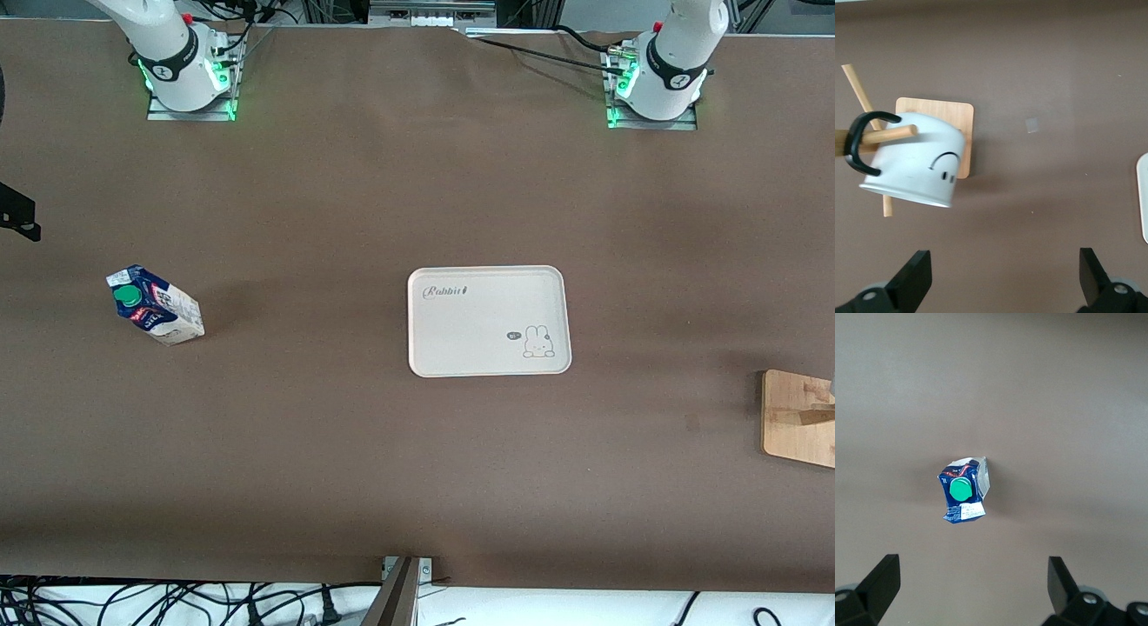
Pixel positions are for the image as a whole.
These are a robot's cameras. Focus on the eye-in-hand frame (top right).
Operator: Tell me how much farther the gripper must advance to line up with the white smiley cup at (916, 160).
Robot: 9.0 centimeters
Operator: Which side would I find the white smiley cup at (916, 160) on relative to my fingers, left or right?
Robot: left
